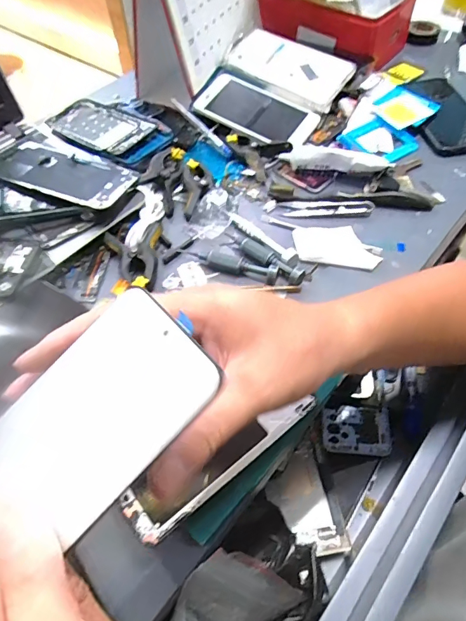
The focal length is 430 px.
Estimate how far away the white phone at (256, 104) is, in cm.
57.3
